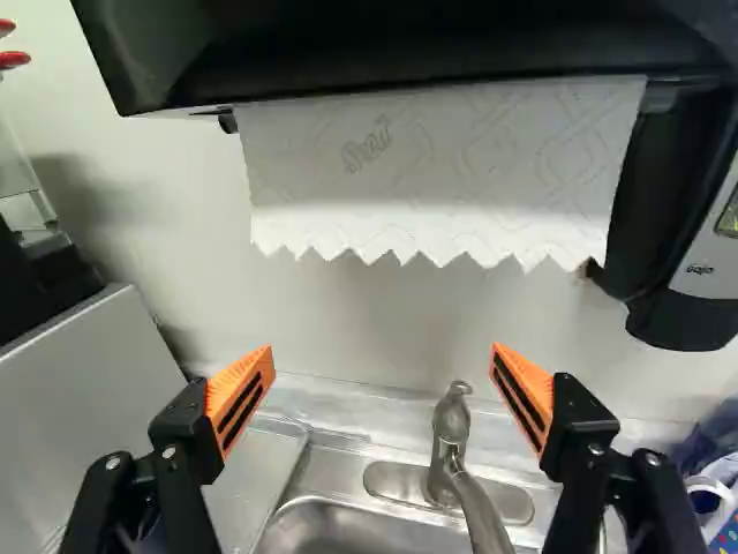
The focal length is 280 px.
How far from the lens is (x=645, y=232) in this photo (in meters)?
0.241

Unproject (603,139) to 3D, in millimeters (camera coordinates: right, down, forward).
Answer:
(104, -69, 126)

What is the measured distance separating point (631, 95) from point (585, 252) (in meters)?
0.070

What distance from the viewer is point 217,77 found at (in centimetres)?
12.6

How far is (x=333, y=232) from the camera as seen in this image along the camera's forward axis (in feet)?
0.543

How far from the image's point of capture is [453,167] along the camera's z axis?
144 mm

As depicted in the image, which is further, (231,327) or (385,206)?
(231,327)

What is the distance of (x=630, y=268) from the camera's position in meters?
0.261

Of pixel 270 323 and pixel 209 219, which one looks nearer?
pixel 209 219

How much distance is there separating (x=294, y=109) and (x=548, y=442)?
0.204m

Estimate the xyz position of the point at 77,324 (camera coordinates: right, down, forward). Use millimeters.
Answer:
(-390, 47, 347)

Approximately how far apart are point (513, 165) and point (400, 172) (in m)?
0.057

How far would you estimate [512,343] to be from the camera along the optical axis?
403mm

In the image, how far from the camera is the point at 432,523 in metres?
0.405

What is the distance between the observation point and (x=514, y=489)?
0.428 meters

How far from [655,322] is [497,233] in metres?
0.223

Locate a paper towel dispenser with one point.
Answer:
(404, 58)

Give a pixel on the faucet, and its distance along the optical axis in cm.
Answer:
(452, 456), 35.2 cm

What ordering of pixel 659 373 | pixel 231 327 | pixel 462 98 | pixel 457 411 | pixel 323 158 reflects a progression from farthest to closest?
pixel 231 327, pixel 659 373, pixel 457 411, pixel 323 158, pixel 462 98
